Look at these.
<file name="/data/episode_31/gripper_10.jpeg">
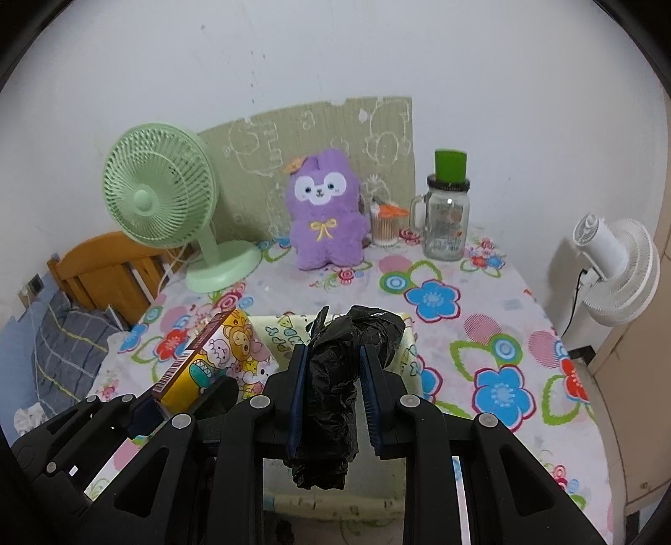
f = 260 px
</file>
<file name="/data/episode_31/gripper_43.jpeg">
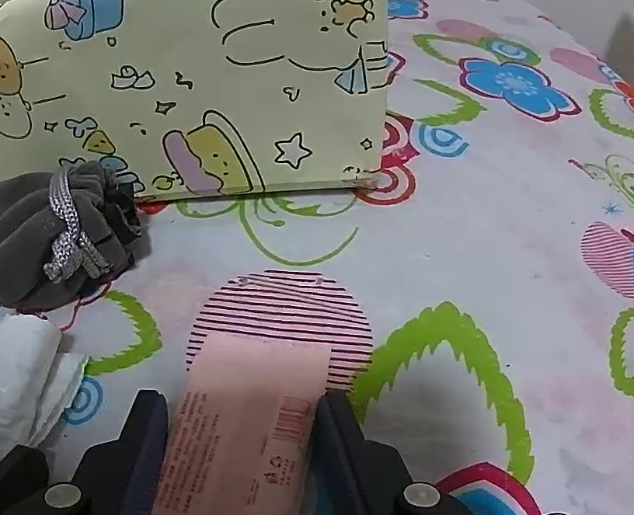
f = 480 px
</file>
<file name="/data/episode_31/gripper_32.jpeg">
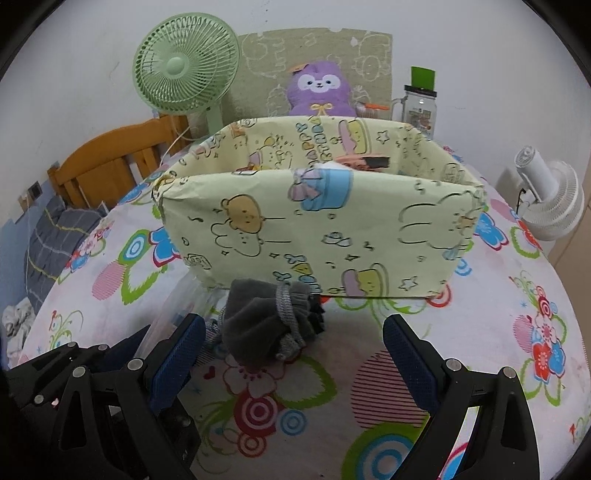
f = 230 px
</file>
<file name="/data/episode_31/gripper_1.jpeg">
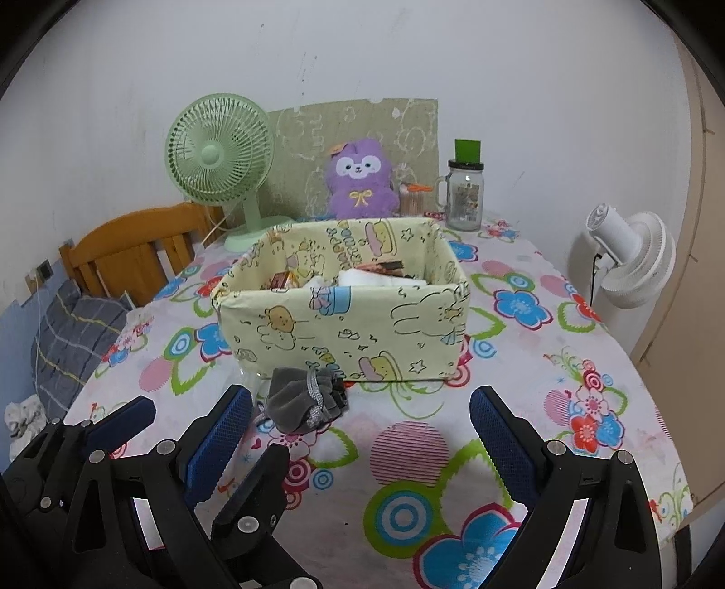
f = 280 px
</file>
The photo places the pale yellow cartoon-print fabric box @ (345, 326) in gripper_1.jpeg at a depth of 19.8 cm.
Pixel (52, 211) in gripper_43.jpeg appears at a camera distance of 14.1 cm.
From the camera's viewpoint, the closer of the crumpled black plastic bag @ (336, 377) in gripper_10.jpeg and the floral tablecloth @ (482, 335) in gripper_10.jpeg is the crumpled black plastic bag.
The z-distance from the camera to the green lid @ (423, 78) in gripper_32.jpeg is 29.1 cm.
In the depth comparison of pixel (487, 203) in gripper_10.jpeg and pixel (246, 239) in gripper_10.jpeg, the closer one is pixel (487, 203) in gripper_10.jpeg.
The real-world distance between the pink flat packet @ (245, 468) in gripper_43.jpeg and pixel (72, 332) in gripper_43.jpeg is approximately 8.1 cm.
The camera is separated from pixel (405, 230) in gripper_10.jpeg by 52.5 cm.
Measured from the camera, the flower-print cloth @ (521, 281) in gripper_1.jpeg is 35.6 cm away.
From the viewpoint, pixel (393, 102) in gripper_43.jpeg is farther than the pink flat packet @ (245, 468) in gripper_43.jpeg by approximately 14.1 cm.
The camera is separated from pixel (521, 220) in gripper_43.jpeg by 18.5 cm.
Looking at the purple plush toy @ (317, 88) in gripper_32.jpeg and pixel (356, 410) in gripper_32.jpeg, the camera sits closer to pixel (356, 410) in gripper_32.jpeg.
